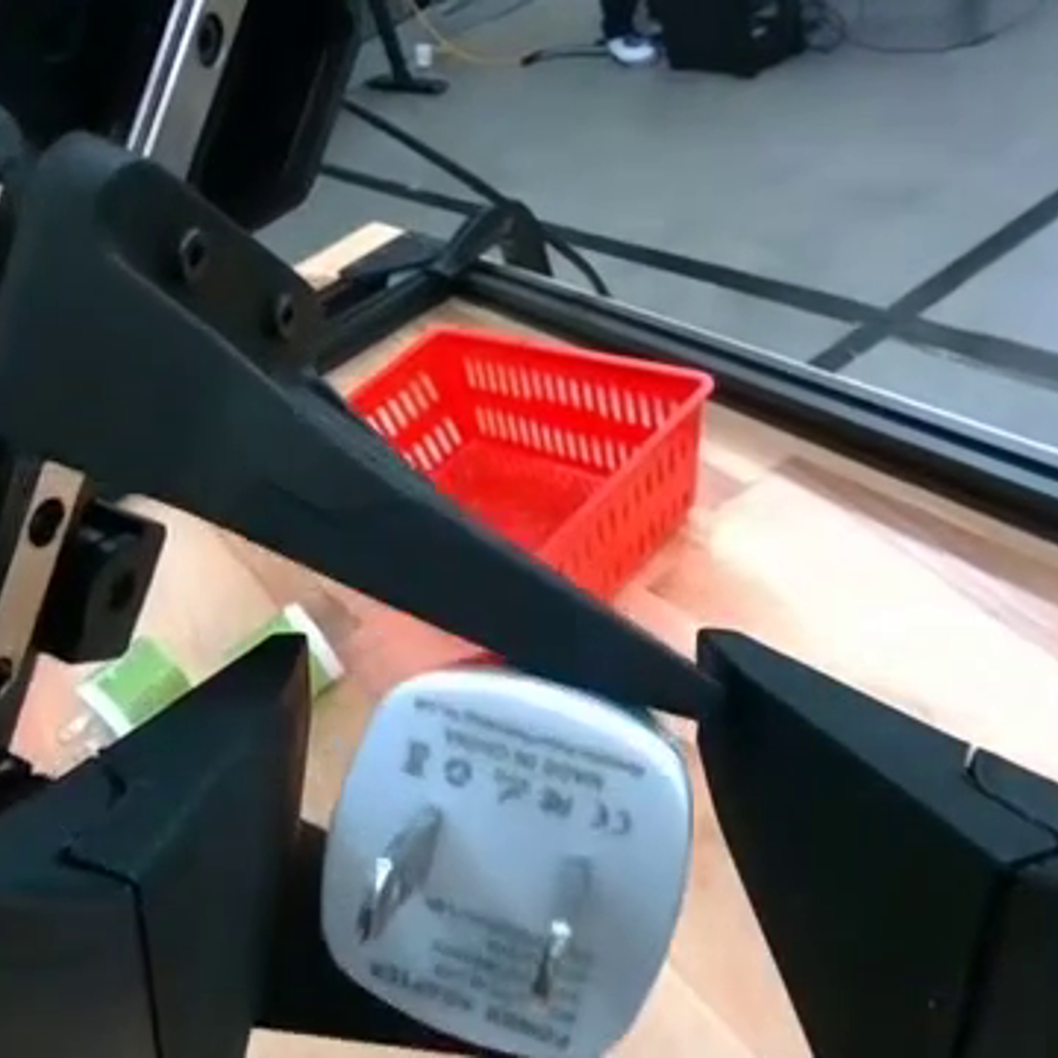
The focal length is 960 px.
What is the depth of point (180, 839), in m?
0.067
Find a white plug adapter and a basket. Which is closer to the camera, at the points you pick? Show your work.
White plug adapter: at (509, 824), depth ≈ 7.9 cm
Basket: at (548, 430), depth ≈ 42.1 cm
Compare the depths: 7.9 < 42.1
Answer: white plug adapter
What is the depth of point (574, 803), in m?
0.078
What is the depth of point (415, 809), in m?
0.081
